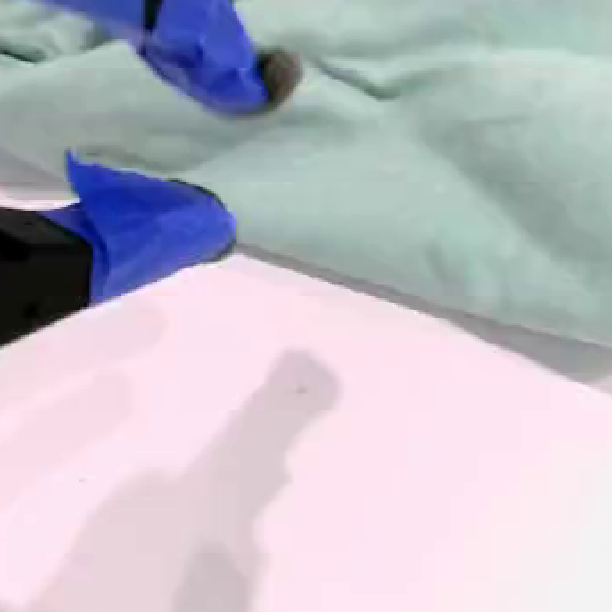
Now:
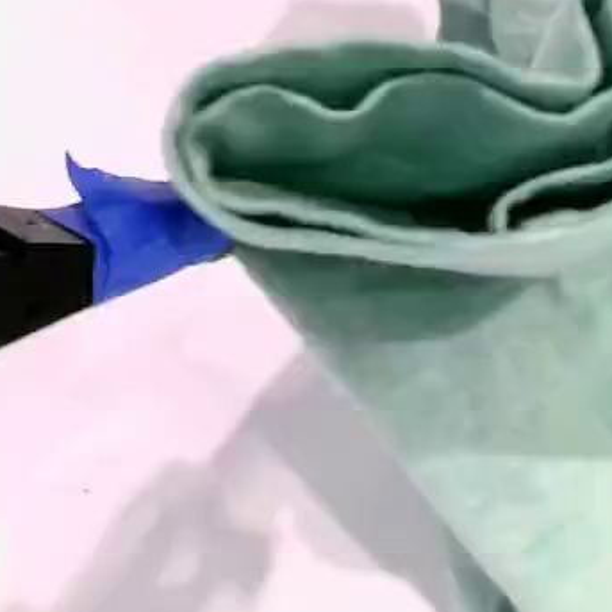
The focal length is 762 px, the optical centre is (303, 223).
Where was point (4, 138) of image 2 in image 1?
out of view
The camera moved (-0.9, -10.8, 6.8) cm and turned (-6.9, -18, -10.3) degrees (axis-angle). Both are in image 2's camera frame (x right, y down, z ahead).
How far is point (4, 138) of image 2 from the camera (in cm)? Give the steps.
In image 1: out of view, so can't triangulate
Depth: about 31.3 cm
